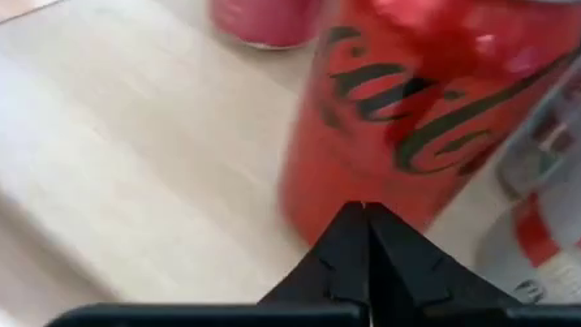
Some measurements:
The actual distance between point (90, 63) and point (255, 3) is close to 85 mm.
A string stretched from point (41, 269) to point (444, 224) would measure 180 mm.
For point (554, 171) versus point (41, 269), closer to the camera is point (554, 171).
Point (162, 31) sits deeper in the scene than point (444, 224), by 43 mm.
